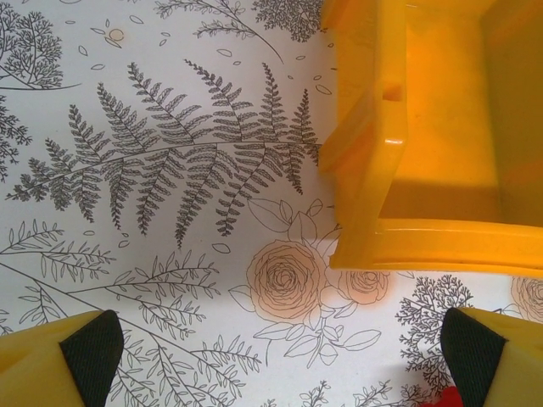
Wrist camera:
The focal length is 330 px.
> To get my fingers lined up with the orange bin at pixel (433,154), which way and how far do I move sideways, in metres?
Right 0.090 metres
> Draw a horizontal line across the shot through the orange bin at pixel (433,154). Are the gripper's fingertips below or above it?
Below
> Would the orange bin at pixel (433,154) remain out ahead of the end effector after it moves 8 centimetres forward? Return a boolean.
True
